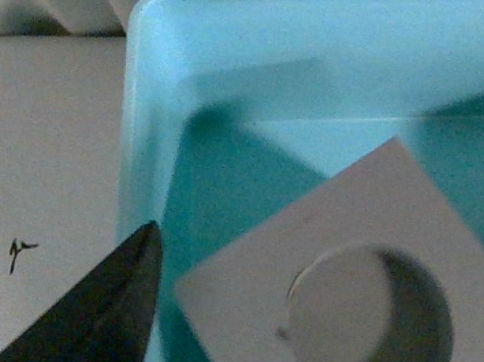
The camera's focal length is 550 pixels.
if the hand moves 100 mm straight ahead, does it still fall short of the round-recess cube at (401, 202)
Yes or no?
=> no
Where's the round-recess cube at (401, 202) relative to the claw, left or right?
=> right
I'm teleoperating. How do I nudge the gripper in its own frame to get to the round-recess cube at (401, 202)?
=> right: 29 mm, then down: 47 mm, then forward: 66 mm
